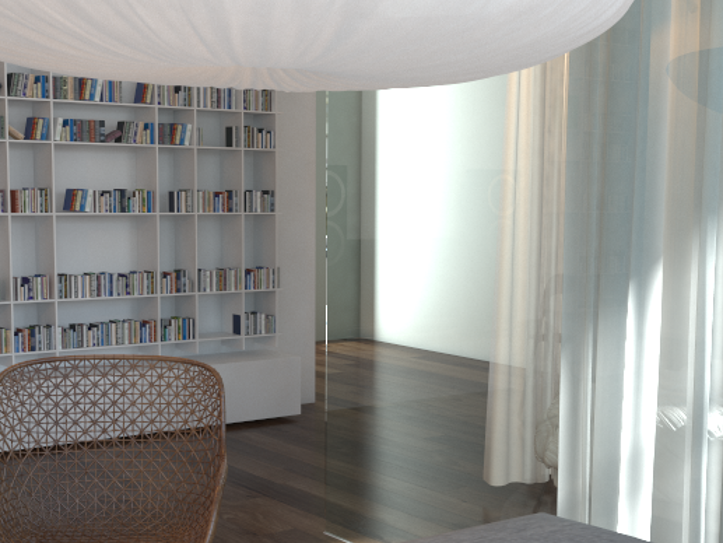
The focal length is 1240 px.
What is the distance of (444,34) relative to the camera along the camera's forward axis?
199cm

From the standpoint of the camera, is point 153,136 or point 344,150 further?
point 153,136

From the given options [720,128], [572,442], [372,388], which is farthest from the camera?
[372,388]

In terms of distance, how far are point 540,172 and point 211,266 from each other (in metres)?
3.41

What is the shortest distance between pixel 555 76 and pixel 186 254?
3326mm

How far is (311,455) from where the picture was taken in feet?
18.6

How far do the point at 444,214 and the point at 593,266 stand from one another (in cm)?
65

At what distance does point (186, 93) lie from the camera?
6222 mm

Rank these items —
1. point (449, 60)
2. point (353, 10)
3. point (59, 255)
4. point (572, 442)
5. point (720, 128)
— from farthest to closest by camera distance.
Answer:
point (59, 255)
point (572, 442)
point (720, 128)
point (449, 60)
point (353, 10)

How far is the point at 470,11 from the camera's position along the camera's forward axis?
193cm

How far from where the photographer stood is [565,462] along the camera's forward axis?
11.1 feet

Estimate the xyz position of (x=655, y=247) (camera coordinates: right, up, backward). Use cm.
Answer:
(75, 6, -310)

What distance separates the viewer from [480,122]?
12.0 feet

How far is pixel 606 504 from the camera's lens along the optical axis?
10.7ft

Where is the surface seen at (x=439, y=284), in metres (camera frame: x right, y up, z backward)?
(0.24, -0.04, -3.82)

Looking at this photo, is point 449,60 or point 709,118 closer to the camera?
point 449,60

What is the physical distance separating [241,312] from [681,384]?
3707 millimetres

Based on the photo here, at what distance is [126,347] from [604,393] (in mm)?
3582

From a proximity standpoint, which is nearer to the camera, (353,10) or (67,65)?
(353,10)

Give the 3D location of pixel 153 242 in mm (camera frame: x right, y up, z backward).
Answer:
(-1015, 136, -6193)

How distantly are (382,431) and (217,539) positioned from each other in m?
0.74

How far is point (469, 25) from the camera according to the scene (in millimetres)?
1975

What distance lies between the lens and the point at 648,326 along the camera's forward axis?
10.3 feet
